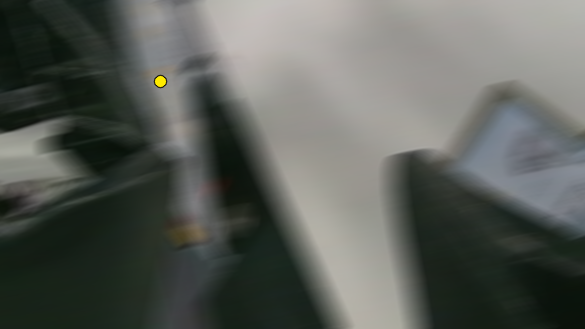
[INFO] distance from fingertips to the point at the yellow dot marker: 2 in
